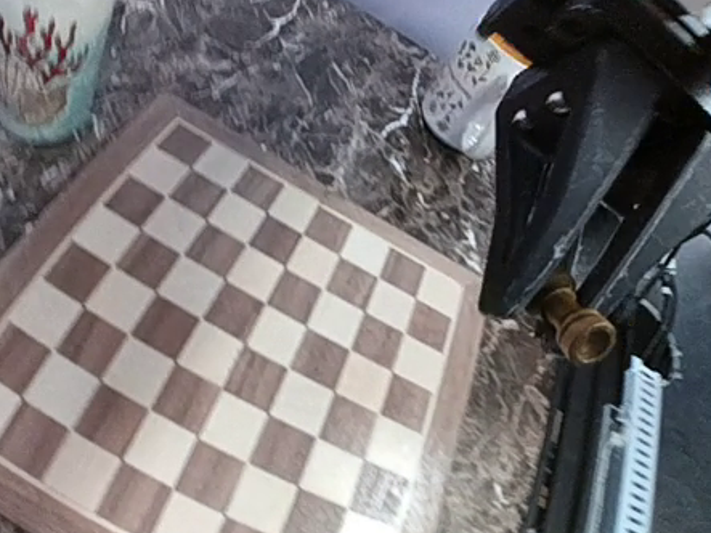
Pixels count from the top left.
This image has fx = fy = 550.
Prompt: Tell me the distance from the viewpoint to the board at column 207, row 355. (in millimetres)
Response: Approximately 291 millimetres

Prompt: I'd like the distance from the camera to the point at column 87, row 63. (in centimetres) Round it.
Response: Approximately 32 centimetres

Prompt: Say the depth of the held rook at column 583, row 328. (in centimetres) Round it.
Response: Approximately 13 centimetres

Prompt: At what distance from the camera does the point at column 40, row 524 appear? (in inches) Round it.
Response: Approximately 8 inches

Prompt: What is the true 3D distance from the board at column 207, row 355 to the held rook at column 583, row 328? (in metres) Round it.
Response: Approximately 0.22 metres

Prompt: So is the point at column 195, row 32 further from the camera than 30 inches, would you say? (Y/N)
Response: N

